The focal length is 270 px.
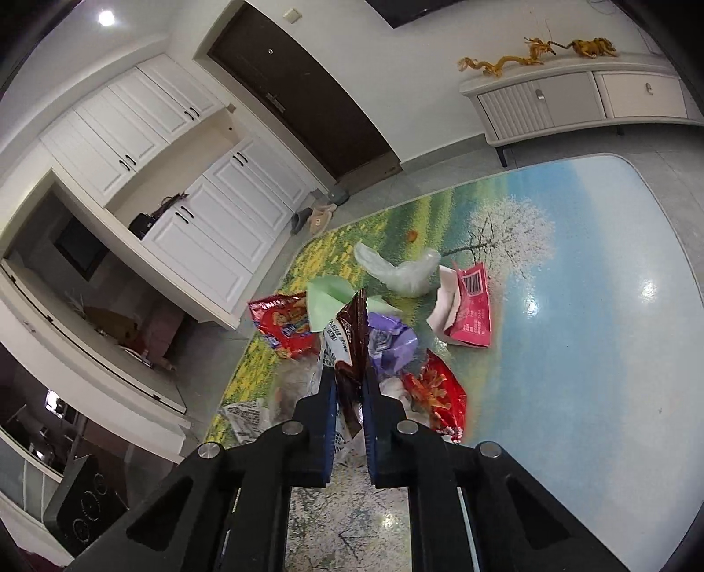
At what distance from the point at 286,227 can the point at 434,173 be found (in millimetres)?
1373

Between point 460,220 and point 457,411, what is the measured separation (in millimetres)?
209

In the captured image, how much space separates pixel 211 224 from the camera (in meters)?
1.745

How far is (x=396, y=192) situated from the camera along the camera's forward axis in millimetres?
1511

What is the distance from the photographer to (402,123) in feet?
4.178

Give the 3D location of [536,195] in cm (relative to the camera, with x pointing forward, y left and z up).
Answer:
(21.6, -19.8, 11.7)

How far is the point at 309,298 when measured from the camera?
0.735 feet

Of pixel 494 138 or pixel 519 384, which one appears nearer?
pixel 519 384

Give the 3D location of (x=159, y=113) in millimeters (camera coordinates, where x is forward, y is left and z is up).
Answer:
(1342, 1514, 1547)

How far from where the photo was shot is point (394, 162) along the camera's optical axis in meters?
1.847

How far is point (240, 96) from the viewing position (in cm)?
174.6

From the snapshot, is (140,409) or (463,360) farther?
(140,409)

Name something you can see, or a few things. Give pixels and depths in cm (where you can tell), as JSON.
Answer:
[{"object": "brown wrapper", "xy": [350, 347], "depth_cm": 12.7}, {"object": "clear bag", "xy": [400, 273]}, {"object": "pink packet", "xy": [473, 308], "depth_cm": 19.0}]

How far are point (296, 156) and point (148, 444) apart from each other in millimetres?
2534

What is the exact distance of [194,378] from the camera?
194.9 centimetres

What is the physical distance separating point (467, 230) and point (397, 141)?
1.476 meters

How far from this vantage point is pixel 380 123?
4.358ft

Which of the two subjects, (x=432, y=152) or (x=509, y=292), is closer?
(x=509, y=292)
